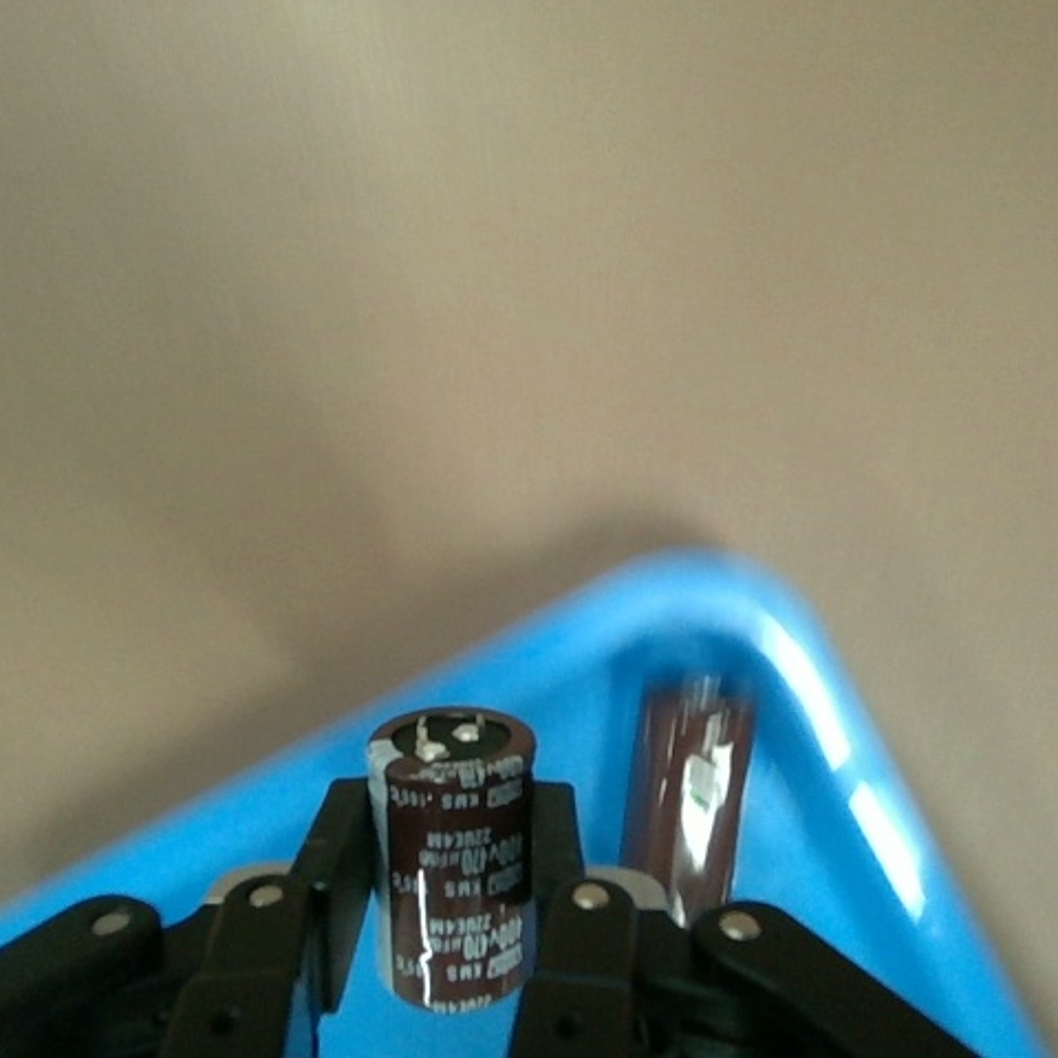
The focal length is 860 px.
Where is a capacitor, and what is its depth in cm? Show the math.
Pixel: (448, 770)
Opposite edges: (451, 708), (451, 1012)
Size in the image = 1012 − 708 = 304 px
True size ≈ 5.1 cm
Depth = focal length × true size ÷ size in the image = 860 × 5.1 ÷ 304 = 14.4 cm
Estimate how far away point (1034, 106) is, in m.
0.220
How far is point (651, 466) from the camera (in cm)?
23.0
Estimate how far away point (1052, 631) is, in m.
0.234
